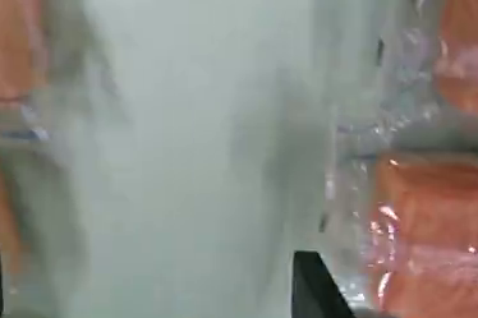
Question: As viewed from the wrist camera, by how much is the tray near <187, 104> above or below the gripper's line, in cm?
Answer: Just 3.4 cm up.

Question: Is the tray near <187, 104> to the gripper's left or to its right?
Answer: It's right for the tray near <187, 104>.

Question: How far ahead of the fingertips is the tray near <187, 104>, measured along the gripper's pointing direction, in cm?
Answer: Looks like 10.0 cm.

